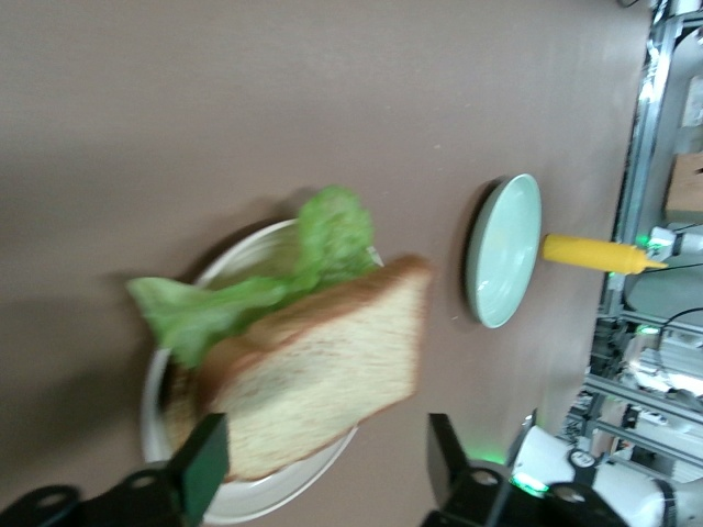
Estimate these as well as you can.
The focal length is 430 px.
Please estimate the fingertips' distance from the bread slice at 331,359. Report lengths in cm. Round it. 7cm
